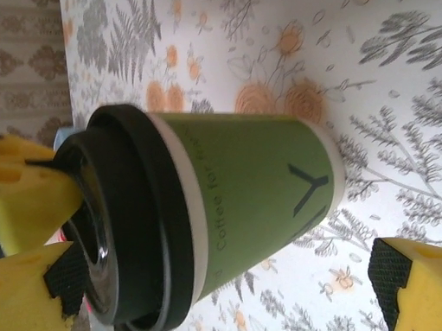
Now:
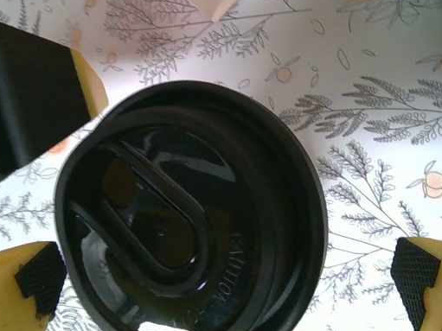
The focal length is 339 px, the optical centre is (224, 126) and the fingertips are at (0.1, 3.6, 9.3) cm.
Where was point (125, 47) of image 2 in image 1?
[212, 5]
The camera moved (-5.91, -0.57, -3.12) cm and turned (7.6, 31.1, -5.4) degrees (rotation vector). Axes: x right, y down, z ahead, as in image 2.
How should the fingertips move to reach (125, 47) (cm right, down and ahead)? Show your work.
Match in image 1: (212, 5)
Lens distortion: small
With the camera's turn undone = (212, 5) rotated by (-7.6, -31.1, 5.4) degrees = (20, 28)
Shift in x = 20 − 125 = -105 px
Pixels from centre = 20 − 224 = -204 px
Depth = (focal length × move right − pixels from centre × move ahead) / shift = (339 × (-5.91) − (-204) × (-3.12)) / (-105) = (-2003.49 − 636.48) / (-105) = -2639.97 / (-105) = 25.1 cm
Right of the camera = (x − centre x) × depth / focal length = (125 − 224) × 25.1 / 339 = -7.3 cm
Down from the camera = (y − centre y) × depth / focal length = (47 − 126) × 25.1 / 339 = -5.8 cm
From the fingertips = (right, down, depth) − fingertips = (-7.3, -5.8, 25.1) − (0.1, 3.6, 9.3) = (-7.4, -9.4, 15.8) cm
Between the fingers? no
